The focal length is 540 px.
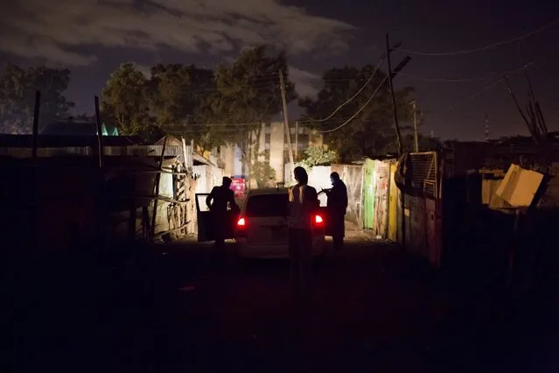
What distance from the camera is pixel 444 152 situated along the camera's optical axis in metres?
11.4

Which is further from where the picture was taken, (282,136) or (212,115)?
(282,136)

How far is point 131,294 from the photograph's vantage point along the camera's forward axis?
8.77 metres

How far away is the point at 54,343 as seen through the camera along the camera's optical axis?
19.9ft

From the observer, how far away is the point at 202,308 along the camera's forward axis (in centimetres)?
777

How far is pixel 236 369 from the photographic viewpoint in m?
5.20

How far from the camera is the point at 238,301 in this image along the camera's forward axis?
8219 mm

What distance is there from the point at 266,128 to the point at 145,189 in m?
54.5

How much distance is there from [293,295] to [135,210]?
7016mm

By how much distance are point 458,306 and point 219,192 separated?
6049 mm

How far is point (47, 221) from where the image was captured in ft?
36.5

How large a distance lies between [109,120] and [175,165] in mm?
33188

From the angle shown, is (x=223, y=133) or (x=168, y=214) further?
(x=223, y=133)

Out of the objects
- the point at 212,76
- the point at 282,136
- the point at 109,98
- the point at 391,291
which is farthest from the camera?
the point at 282,136

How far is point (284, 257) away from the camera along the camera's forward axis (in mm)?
11078

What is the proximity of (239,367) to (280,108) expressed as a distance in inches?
2000

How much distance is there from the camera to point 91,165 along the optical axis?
1367 centimetres

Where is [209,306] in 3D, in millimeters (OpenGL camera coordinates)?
(-1033, -1762, -7930)

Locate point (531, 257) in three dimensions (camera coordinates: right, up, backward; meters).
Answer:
(3.88, -1.10, -8.27)

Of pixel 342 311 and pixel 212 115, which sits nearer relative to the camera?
pixel 342 311

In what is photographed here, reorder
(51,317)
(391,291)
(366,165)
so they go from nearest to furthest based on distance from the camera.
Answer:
(51,317) → (391,291) → (366,165)

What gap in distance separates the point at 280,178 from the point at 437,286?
2289 inches

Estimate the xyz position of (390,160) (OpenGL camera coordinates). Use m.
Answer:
(3.38, 0.79, -16.34)
